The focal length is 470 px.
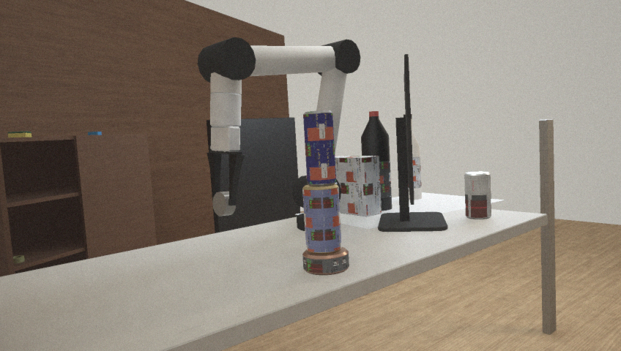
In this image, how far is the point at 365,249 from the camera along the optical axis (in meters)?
0.998

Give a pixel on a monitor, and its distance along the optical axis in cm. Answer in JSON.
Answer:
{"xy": [414, 218], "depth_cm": 126.0}

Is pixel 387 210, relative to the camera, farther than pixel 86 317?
Yes

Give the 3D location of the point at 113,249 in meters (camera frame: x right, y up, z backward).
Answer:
(-0.877, -0.331, -2.095)

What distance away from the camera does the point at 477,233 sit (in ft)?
3.560

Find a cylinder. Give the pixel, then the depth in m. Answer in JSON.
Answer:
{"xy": [222, 204], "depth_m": 1.042}

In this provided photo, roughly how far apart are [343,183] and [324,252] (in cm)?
61.9

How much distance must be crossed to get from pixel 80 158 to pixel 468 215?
154.7 centimetres

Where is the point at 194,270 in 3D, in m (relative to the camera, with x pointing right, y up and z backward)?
(-0.225, -0.185, -0.912)

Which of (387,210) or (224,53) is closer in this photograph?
(224,53)

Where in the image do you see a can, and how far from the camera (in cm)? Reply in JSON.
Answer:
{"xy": [477, 195], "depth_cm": 123.7}

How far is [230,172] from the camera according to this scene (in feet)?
3.371

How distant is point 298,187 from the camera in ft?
4.097

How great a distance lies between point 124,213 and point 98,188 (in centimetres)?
18.9

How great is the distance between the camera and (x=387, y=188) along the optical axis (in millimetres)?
1465

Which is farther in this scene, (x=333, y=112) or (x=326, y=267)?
(x=333, y=112)

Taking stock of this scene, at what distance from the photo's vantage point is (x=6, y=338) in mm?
633

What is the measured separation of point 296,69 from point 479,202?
0.589 m

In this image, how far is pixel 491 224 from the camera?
117.0 cm

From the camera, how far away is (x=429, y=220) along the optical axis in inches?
47.99
